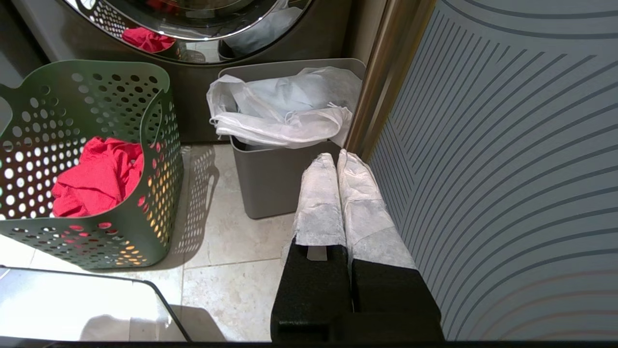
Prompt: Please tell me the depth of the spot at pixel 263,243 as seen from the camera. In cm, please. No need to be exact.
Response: It's roughly 78cm from the lens.

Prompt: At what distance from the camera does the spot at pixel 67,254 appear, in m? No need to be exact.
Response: The spot at pixel 67,254 sits about 0.59m away.

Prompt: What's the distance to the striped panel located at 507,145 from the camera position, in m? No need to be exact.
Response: I'd estimate 0.26m.

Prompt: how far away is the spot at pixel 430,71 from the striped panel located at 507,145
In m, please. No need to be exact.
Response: My estimate is 0.13m.

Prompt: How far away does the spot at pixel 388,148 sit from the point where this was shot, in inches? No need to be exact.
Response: Approximately 18in.

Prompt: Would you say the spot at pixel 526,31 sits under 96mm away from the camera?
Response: no

